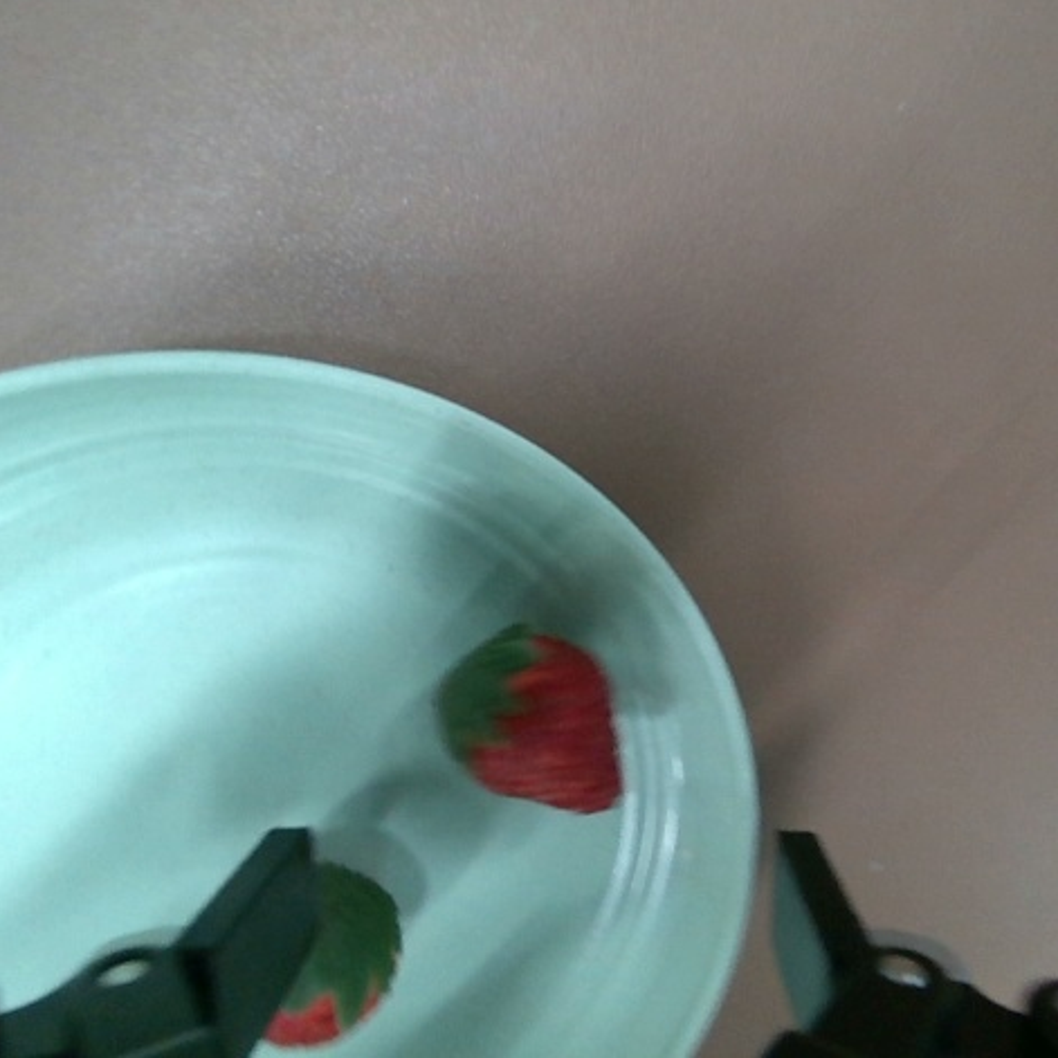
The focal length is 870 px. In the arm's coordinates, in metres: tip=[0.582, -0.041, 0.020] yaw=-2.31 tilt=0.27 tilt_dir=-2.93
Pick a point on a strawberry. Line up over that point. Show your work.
Strawberry: at (526, 704)
Going straight down, the gripper lands at: (529, 801)
Error right in the picture: about -0.002 m
Error up in the picture: about 0.031 m
Picture right, in the arm's axes = (cos(yaw), sin(yaw)) = (cos(-2.31), sin(-2.31)) = (-0.674, -0.739)
Picture up, in the arm's axes = (-sin(yaw), cos(yaw)) = (0.739, -0.674)
Move = error right * picture right + error up * picture up = -0.002 * (-0.674, -0.739) + 0.031 * (0.739, -0.674) = (0.024, -0.019) m
Target = tip + move = (0.582, -0.041) + (0.024, -0.019) = (0.606, -0.060) m
Distance to move = sqrt(0.024^2 + (-0.019)^2) = 0.031 m
Already lined up (within 0.02 m)? 0.031 >= 0.02, so no
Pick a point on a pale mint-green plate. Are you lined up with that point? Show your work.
Pale mint-green plate: at (180, 585)
Going straight down, the gripper lands at: (529, 801)
Error right in the picture: about -0.063 m
Error up in the picture: about 0.052 m
Picture right, in the arm's axes = (cos(yaw), sin(yaw)) = (cos(-2.31), sin(-2.31)) = (-0.674, -0.739)
Picture up, in the arm's axes = (-sin(yaw), cos(yaw)) = (0.739, -0.674)
Move = error right * picture right + error up * picture up = -0.063 * (-0.674, -0.739) + 0.052 * (0.739, -0.674) = (0.081, 0.012) m
Target = tip + move = (0.582, -0.041) + (0.081, 0.012) = (0.663, -0.029) m
Distance to move = sqrt(0.081^2 + 0.012^2) = 0.082 m
Lined up (within 0.02 m)? 0.082 >= 0.02, so no
